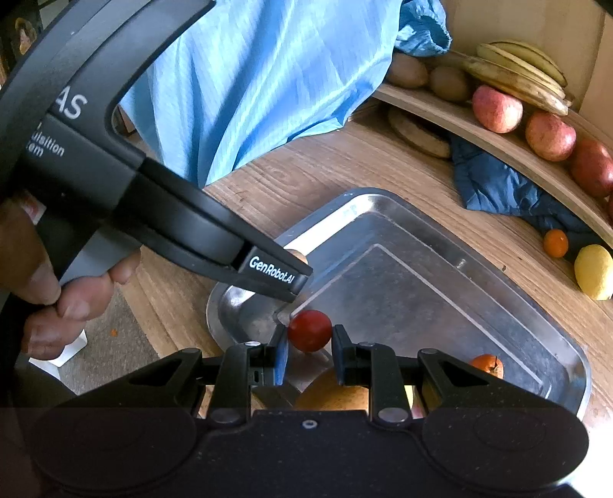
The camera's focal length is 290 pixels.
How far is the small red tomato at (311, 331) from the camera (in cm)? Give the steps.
Physical size ≈ 2.1 cm
Edges: (287, 331), (331, 331)
Apparent size = 331 − 287 = 44 px
Depth = focal length × physical size / apparent size = 290 × 2.1 / 44 = 13.8 cm
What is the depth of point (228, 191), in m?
0.291
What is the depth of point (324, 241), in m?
0.249
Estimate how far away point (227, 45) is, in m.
0.225
